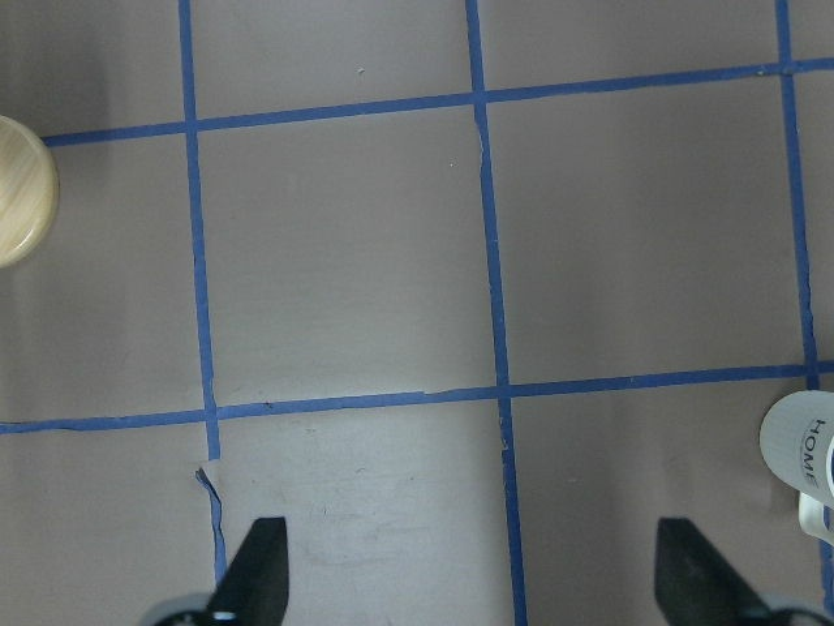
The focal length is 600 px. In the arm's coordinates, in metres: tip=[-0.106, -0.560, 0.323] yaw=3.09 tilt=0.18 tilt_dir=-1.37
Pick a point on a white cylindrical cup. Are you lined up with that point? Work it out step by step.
White cylindrical cup: pixel (798, 427)
Where the gripper would land: (458, 411)
Offset right in the image ~ 0.235 m
Offset up in the image ~ -0.010 m
Image right, in the arm's axes = (cos(yaw), sin(yaw)) = (cos(3.09), sin(3.09)) = (-0.999, 0.052)
Image up, in the arm's axes = (-sin(yaw), cos(yaw)) = (-0.052, -0.999)
Move = offset right * image right + offset up * image up = 0.235 * (-0.999, 0.052) + (-0.010) * (-0.052, -0.999) = (-0.234, 0.022) m
Goal = tip + move = (-0.106, -0.560) + (-0.234, 0.022) = (-0.340, -0.538) m
Length of the move = sqrt((-0.234)**2 + 0.022**2) = 0.235 m
Lined up (within 0.02 m)? 0.235 >= 0.02, so no
